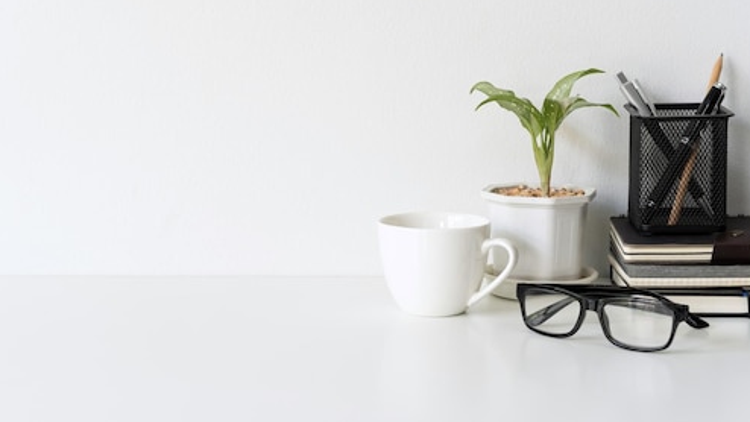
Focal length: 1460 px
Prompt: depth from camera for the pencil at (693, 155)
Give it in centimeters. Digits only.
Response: 117.8

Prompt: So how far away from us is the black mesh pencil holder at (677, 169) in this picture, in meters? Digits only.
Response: 1.177

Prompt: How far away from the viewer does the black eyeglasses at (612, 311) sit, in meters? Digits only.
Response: 1.135

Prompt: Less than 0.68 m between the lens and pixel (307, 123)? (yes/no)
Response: no

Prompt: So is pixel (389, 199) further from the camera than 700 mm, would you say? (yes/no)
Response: yes

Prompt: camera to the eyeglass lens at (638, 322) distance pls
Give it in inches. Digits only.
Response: 43.3

